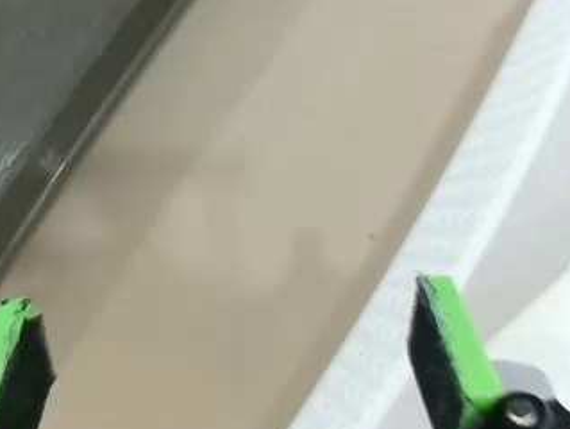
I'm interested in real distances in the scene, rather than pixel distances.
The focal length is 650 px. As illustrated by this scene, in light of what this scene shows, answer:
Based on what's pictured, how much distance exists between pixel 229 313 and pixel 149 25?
11.7 centimetres

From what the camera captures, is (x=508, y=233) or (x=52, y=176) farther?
(x=508, y=233)

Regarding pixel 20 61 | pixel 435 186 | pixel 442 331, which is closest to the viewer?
pixel 442 331

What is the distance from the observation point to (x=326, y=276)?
261 millimetres

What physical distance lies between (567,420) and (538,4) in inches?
9.23

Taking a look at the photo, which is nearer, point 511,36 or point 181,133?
point 181,133

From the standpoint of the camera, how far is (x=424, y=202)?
0.27 meters

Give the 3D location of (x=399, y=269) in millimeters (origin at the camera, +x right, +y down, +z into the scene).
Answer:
(46, 22, 255)

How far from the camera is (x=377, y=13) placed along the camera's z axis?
0.873 ft

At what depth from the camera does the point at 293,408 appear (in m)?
0.26

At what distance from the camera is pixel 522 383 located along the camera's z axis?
0.11 meters

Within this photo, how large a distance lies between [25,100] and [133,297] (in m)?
0.09

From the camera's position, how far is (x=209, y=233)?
25.0 centimetres

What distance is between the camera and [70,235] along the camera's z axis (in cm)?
23.7

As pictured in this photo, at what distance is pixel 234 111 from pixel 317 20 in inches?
2.06

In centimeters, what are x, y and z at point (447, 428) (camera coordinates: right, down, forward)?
(3.0, 3.8, 11.0)

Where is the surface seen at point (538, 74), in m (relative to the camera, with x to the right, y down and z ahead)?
(0.095, -0.050, 0.224)

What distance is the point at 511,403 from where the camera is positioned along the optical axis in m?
0.10

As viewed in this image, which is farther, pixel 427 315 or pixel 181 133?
pixel 181 133

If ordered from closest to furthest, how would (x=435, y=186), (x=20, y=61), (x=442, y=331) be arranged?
1. (x=442, y=331)
2. (x=20, y=61)
3. (x=435, y=186)

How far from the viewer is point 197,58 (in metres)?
0.25
